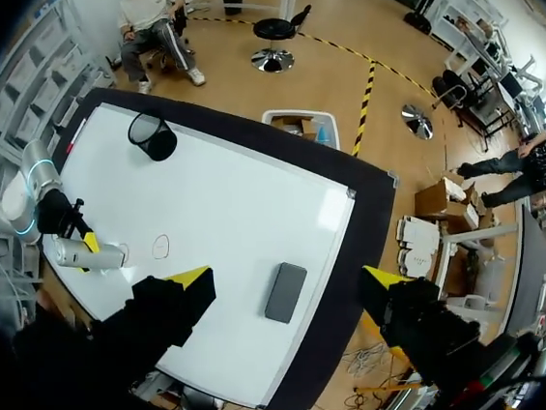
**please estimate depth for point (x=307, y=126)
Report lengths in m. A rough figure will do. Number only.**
1.02

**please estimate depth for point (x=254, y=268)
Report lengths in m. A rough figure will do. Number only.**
0.38

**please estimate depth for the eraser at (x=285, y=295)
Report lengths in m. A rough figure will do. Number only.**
0.34

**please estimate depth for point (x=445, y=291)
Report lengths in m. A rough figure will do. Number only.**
0.98

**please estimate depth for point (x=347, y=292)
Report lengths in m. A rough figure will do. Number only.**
0.38

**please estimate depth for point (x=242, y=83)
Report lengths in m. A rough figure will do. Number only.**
1.41

